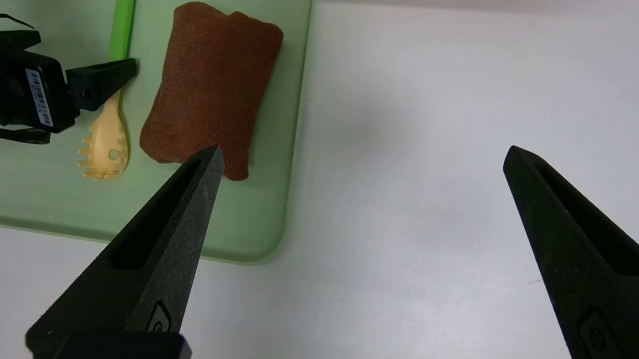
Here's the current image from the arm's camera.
Query: From the camera's point of view, is the point at <285, 237> or the point at <181, 18> farther away?
Result: point at <285, 237>
Query: So how far away from us is the tray at <290, 195> in this picture (metres)? Leave out the unit.
Result: 0.306
Query: Would the point at <56, 290> be farther from the viewpoint than the point at <246, 144>?
Result: Yes
Query: What's the distance from my viewpoint to the point at <353, 333> (metres)? Leave out the unit.
Result: 0.292
Query: Depth reading at the point at <359, 83> (metres)? Leave out the unit.
Result: 0.301
Query: What depth would a depth sensor at the camera report for the point at <207, 320> (metres)? Leave out the unit.
Result: 0.312
